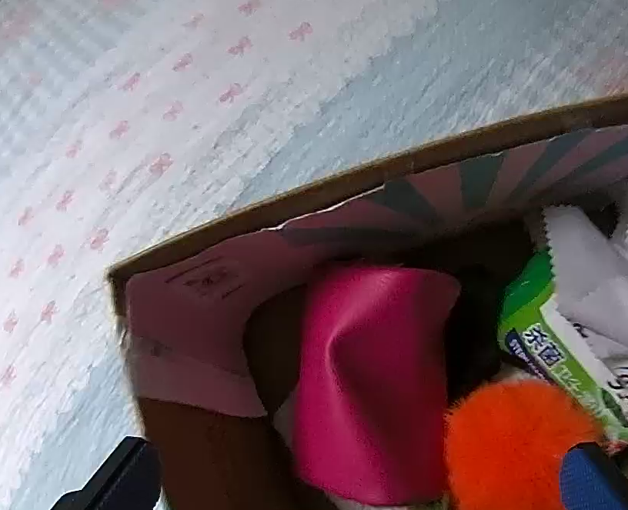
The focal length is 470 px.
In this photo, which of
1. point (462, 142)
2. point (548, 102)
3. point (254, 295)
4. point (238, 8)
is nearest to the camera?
point (462, 142)

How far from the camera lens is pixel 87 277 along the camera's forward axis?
0.277 metres

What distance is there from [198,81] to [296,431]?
224mm

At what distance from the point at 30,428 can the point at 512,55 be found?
389 millimetres

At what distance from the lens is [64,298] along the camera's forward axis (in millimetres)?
278

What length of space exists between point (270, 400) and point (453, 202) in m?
0.126

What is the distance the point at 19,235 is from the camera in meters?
0.297

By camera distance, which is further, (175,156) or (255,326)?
(175,156)

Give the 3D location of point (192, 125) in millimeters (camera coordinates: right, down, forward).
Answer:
(-77, -82, 283)

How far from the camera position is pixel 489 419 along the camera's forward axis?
6.49 inches

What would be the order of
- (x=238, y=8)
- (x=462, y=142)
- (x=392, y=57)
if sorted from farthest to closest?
(x=238, y=8) → (x=392, y=57) → (x=462, y=142)

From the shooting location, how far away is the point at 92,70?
0.314 m

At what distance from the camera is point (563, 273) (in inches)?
6.56

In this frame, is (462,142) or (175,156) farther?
(175,156)

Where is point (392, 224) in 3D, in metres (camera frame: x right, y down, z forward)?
(0.030, -0.012, 0.185)

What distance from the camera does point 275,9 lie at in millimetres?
293

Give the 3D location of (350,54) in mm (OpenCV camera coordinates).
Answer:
(20, -124, 273)

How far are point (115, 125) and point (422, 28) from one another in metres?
0.209

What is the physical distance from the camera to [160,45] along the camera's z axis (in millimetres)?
305

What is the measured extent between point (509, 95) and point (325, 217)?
0.513ft

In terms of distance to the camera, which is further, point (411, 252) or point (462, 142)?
point (411, 252)

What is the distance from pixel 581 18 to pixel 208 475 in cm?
33.7

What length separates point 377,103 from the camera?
0.857 feet
